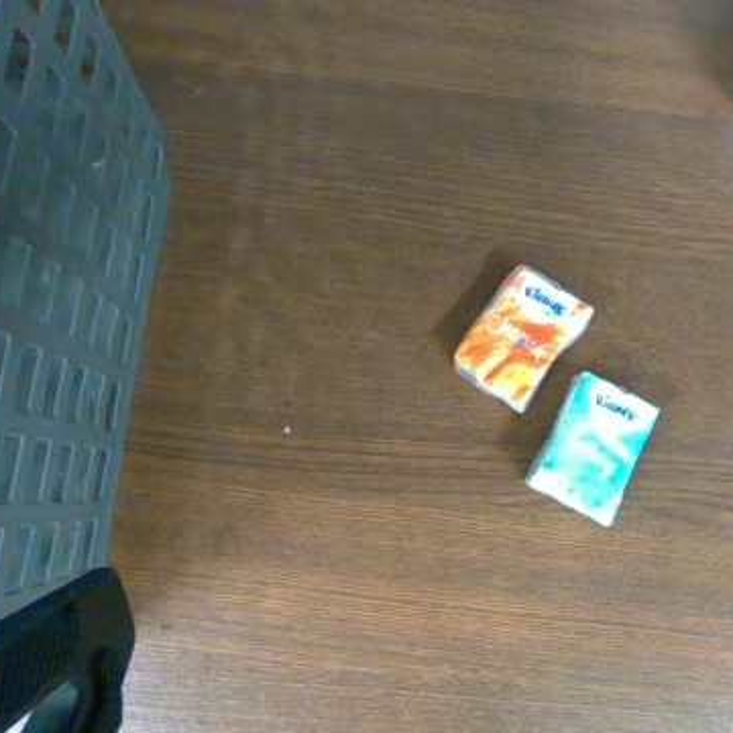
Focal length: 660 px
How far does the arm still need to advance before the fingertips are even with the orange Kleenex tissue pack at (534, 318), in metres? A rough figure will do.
0.30 m

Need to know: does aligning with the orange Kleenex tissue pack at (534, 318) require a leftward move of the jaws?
nope

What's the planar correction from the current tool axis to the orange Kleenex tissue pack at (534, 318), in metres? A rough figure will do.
right by 0.04 m and down by 0.08 m

